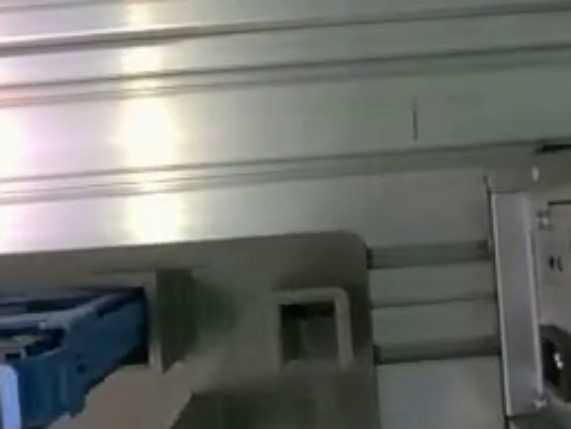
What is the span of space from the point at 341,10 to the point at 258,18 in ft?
0.114

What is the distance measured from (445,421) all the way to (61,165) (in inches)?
7.58

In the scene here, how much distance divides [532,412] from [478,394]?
0.078 ft

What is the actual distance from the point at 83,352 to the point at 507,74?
215 millimetres

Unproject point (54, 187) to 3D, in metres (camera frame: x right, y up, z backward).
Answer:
(-0.096, 0.011, -0.374)

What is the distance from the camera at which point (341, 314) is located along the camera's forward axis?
0.326 metres

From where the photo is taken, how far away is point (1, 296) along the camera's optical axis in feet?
1.210

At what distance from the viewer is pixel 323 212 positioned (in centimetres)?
36.9

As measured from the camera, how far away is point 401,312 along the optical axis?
0.368 meters

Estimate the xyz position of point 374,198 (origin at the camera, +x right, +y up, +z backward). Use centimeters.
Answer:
(3.7, 0.7, -36.9)

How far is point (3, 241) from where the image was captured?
1.231 feet

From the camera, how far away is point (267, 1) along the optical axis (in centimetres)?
37.0

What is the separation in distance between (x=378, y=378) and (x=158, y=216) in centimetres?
11.4

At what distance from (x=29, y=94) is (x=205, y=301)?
114 mm

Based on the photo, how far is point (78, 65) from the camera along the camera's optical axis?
0.374 meters

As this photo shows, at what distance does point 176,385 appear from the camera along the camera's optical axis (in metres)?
0.365

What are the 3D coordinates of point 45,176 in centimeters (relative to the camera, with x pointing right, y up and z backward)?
(-10.0, 1.6, -37.5)

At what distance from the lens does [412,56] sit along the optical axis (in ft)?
1.207
